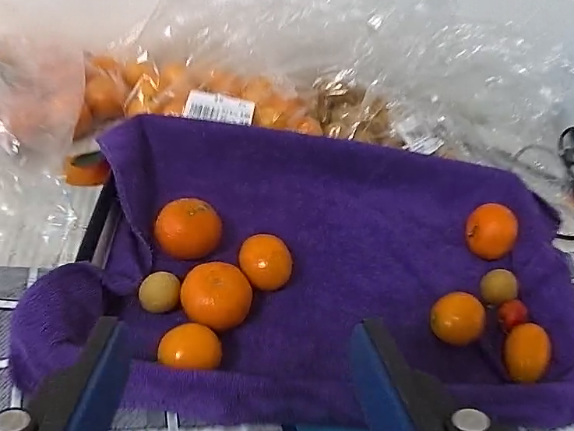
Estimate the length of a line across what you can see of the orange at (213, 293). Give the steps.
Physical size ≈ 3.9 cm
Edge pixels: (183, 281), (249, 308)
Apparent size = √((249 - 183)² + (308 - 281)²) = 71 px
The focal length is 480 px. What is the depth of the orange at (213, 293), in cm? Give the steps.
Depth = focal length × physical size / apparent size = 480 × 3.9 / 71 = 26.4 cm
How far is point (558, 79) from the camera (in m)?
0.38
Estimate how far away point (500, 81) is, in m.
0.40
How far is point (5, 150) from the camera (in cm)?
30.4
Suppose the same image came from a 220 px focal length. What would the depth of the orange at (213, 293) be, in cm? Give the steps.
Depth = focal length × physical size / apparent size = 220 × 3.9 / 71 = 12.1 cm
